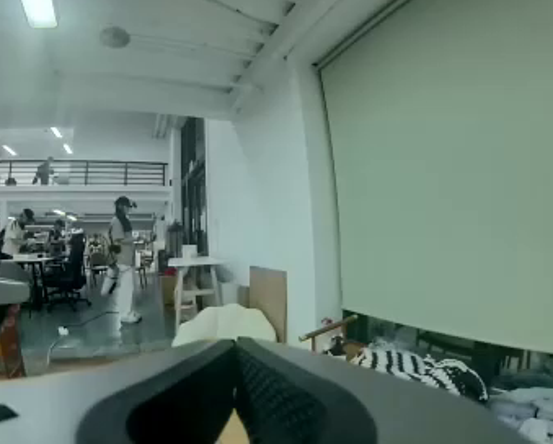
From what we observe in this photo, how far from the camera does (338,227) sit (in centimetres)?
177.8

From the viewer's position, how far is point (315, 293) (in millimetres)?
1657

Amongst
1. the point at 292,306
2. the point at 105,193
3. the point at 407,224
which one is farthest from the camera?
the point at 105,193

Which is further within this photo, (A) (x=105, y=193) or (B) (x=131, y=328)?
(A) (x=105, y=193)

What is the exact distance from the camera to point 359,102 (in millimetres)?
1545

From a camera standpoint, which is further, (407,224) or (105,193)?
(105,193)

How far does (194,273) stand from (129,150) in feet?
14.154

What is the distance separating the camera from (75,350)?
174.2 centimetres

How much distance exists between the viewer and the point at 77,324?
2.335 meters

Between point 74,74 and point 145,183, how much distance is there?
12.884 feet

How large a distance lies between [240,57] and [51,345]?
134.64 inches

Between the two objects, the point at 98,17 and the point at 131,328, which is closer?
the point at 98,17

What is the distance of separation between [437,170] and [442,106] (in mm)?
324

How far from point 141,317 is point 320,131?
309.9 cm

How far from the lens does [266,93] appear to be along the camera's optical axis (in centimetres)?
216.7

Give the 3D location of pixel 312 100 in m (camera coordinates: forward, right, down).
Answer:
(1.793, 0.293, -0.929)

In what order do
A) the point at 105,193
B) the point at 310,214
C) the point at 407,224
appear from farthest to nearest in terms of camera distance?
1. the point at 105,193
2. the point at 310,214
3. the point at 407,224

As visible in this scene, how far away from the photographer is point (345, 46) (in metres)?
1.570

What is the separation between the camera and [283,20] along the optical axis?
5.458 feet

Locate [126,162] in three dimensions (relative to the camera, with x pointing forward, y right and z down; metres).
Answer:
(5.197, -3.608, -1.470)

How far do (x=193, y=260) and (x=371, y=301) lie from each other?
6.402 feet

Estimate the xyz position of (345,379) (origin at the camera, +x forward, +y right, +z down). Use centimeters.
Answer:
(7.0, 2.3, 4.9)

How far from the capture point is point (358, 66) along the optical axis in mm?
1515
